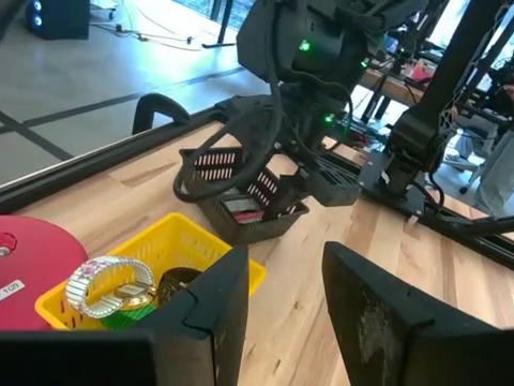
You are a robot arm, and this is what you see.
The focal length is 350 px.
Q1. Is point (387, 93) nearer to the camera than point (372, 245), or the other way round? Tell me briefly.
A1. I'd say point (372, 245).

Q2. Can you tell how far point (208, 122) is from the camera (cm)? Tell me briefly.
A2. Around 66.9 centimetres.

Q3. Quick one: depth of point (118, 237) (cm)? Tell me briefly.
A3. Looks like 37.6 centimetres.

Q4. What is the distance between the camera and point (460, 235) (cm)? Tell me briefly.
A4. Around 59.1 centimetres.

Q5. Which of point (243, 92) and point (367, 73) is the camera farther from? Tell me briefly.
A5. It would be point (243, 92).

